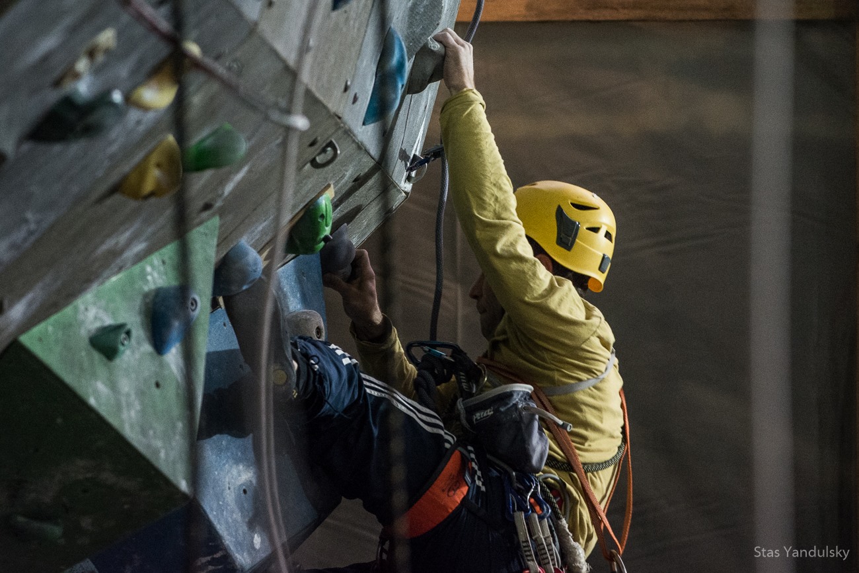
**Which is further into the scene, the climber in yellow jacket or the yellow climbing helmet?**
the yellow climbing helmet

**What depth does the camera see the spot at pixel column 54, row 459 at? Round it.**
2.0 meters

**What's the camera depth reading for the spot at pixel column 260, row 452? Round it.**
2.6 meters

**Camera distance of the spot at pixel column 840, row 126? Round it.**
4.7 meters

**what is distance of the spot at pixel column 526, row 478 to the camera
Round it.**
2.8 meters

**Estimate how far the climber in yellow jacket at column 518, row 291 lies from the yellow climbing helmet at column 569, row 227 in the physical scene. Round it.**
0.5 meters

